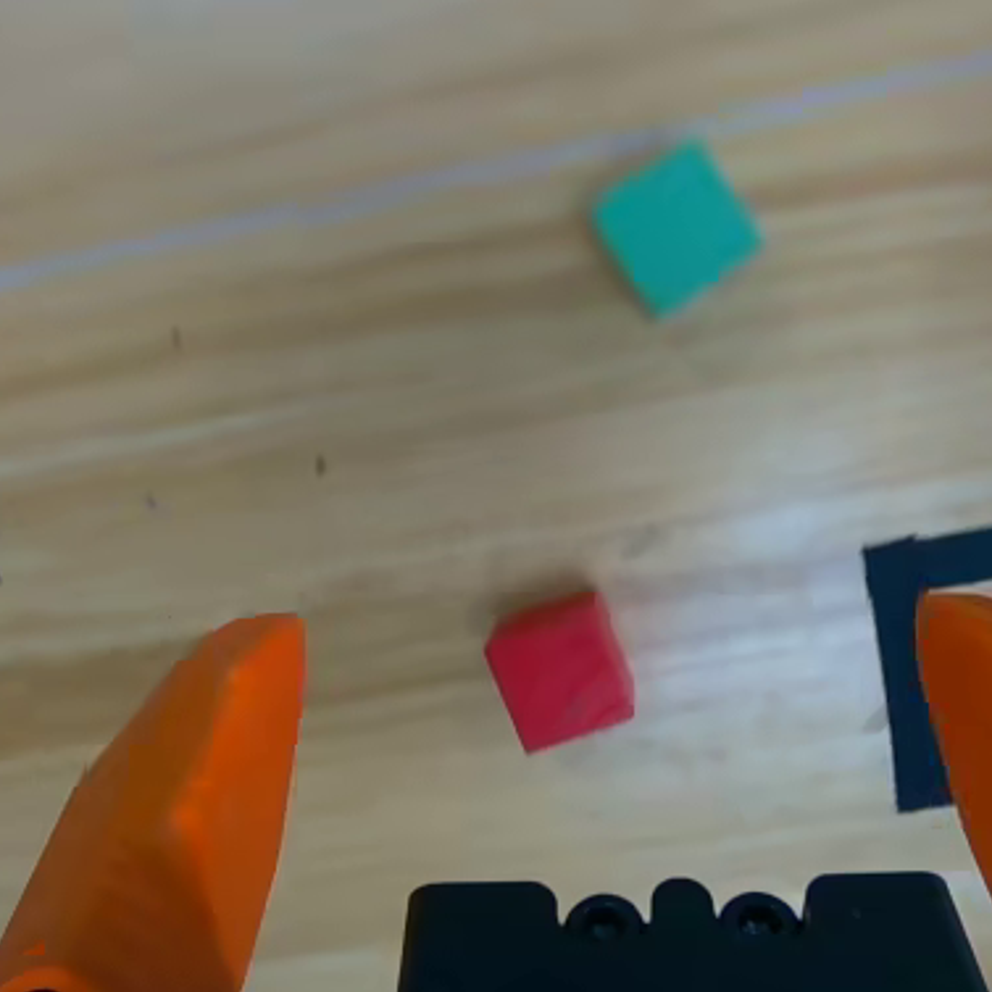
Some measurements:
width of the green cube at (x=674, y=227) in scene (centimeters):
4.1
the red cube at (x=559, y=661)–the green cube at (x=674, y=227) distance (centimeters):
14.4
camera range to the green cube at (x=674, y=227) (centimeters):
32.0
